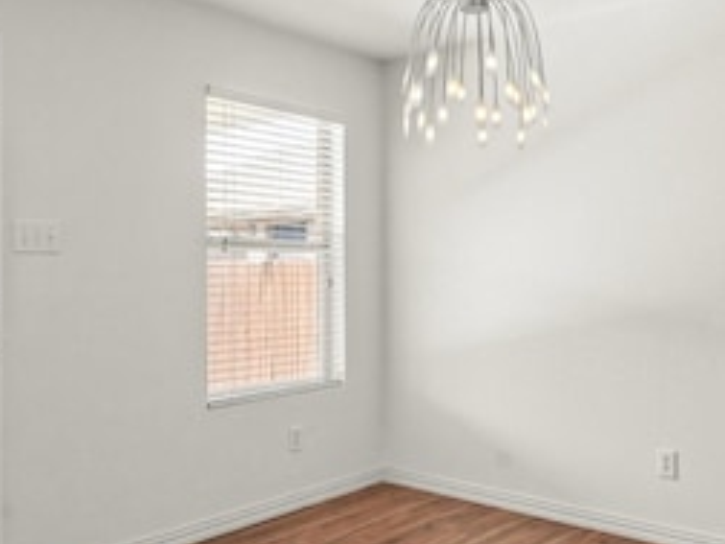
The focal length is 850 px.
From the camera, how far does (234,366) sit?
435 centimetres

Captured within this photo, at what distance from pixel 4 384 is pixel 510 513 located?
248 centimetres

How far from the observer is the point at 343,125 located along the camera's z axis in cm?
486

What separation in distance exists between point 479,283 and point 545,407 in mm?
765

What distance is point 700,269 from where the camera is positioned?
3.67m

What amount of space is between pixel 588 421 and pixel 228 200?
2.09 meters

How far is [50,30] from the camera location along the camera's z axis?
11.8 feet

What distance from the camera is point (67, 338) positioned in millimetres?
3656

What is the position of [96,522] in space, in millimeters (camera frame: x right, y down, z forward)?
(-1101, 1063, 3745)

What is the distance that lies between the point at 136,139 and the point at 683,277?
252 cm

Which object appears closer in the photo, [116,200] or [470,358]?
[116,200]

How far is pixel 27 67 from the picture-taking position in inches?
139

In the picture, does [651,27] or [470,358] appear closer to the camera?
[651,27]

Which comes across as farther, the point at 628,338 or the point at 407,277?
the point at 407,277

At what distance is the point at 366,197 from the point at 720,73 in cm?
212

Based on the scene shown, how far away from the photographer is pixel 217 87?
165 inches

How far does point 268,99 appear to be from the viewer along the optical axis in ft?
14.5

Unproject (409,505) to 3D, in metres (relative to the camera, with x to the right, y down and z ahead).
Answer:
(0.28, 1.26, 4.57)

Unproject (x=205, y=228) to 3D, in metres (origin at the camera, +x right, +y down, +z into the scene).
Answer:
(-0.72, -0.20, 4.15)

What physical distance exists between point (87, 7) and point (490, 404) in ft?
8.88

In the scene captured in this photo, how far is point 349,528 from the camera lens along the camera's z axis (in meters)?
4.21
